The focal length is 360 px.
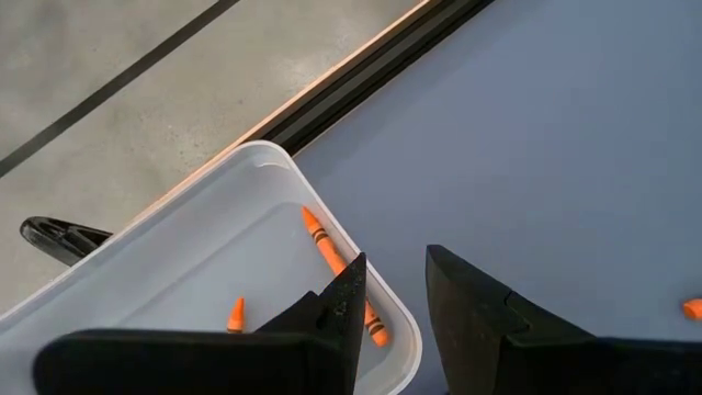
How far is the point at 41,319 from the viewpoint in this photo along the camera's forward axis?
171 mm

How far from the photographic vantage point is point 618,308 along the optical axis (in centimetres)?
18.4

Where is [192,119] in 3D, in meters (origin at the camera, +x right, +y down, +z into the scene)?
(-0.596, -0.303, 1.302)

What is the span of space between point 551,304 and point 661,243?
0.069 m

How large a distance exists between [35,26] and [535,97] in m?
2.168

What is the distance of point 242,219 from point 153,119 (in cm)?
134.5

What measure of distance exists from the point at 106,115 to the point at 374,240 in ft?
5.078

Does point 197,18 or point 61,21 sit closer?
point 197,18

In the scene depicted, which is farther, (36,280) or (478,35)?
(36,280)

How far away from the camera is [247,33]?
1.390 metres

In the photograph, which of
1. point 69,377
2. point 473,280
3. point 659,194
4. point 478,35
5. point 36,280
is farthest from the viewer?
point 36,280

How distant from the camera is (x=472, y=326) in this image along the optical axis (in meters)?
0.072

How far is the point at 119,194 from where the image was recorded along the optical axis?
1252 mm

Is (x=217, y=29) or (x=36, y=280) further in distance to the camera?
(x=217, y=29)

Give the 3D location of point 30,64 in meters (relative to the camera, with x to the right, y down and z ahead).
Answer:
(-1.391, -0.589, 1.510)

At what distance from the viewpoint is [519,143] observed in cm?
21.8

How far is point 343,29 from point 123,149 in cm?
93.8

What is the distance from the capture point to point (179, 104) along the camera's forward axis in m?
1.331

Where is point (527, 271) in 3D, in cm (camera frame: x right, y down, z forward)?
(9.6, 3.9, 19.6)

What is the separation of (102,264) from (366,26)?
1358 millimetres

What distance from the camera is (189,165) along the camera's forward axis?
4.089ft

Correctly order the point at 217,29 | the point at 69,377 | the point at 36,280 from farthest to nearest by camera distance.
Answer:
1. the point at 217,29
2. the point at 36,280
3. the point at 69,377

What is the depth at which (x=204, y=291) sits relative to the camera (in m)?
0.217
